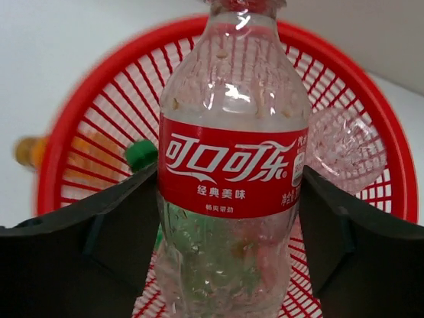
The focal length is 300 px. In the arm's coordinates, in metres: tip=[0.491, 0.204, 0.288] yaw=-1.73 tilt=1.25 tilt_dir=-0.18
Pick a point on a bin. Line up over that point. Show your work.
Bin: at (395, 173)
Going straight down, the gripper lands at: (230, 172)
Gap right in the image ≈ 0.117 m
Gap up in the image ≈ 0.015 m
Image right, in the arm's axes = (cos(yaw), sin(yaw)) = (cos(-1.73), sin(-1.73)) = (-0.159, -0.987)
Image up, in the arm's axes = (-sin(yaw), cos(yaw)) = (0.987, -0.159)
Move = gap right * image right + gap up * image up = 0.117 * (-0.159, -0.987) + 0.015 * (0.987, -0.159) = (-0.004, -0.118) m
Target = tip + move = (0.491, 0.204) + (-0.004, -0.118) = (0.487, 0.086) m
Length of the move = sqrt((-0.004)^2 + (-0.118)^2) = 0.118 m
Already lined up (within 0.02 m)? 0.118 >= 0.02, so no
